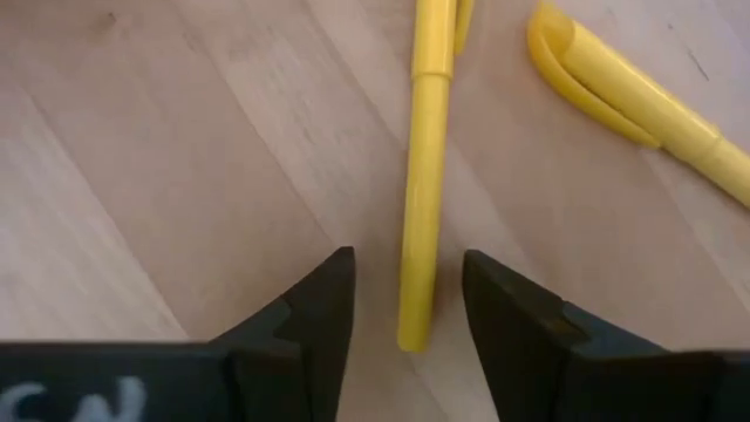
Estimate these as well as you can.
The lateral correction needed for the yellow marker at pixel [584, 69] is to the right.
Depth-wise, along the approach, the yellow marker at pixel [584, 69] lies in front of the fingers by 3.2 centimeters.
In the eye-in-hand camera, the up/down gap between the gripper's aim and the yellow marker at pixel [584, 69] is 5.6 centimeters up.
